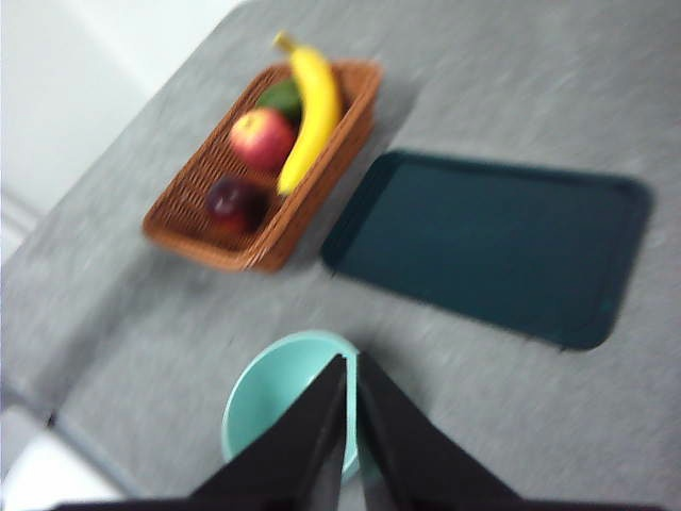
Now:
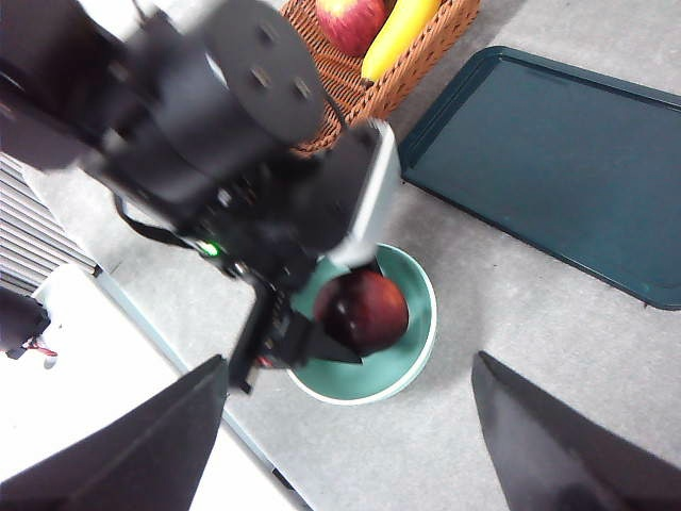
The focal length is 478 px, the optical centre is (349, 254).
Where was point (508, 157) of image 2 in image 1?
[419, 239]
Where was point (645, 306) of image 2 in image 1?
[562, 350]
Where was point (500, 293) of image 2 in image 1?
[433, 362]
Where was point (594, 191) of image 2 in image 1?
[496, 255]
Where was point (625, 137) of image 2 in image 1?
[512, 207]
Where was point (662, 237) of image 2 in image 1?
[561, 285]
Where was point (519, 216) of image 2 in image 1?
[438, 289]
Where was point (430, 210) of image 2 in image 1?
[359, 297]
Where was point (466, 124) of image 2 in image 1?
[379, 216]
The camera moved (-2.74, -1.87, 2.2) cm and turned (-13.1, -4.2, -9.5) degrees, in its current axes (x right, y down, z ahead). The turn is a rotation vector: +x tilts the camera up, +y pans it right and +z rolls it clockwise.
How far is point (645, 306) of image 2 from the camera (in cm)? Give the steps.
Match in image 1: (562, 350)
Lens distortion: small
With the camera's turn undone = (562, 350) rotated by (13.1, 4.2, 9.5) degrees = (589, 278)
Shift in x = 589 - 645 = -56 px
Pixels from centre = 589 - 349 = 240 px
Depth = (focal length · move right - pixels from centre · move ahead) / shift = (478 · (-2.74) - 240 · 2.2) / (-56) = (-1309.72 - 528) / (-56) = -1837.72 / (-56) = 32.8 cm
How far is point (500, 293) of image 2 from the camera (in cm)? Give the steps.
Match in image 1: (433, 362)
Lens distortion: small
With the camera's turn undone = (433, 362) rotated by (13.1, 4.2, 9.5) degrees = (457, 267)
Shift in x = 457 - 500 = -43 px
Pixels from centre = 457 - 349 = 108 px
Depth = (focal length · move right - pixels from centre · move ahead) / shift = (478 · (-2.74) - 108 · 2.2) / (-43) = (-1309.72 - 237.6) / (-43) = -1547.32 / (-43) = 36.0 cm
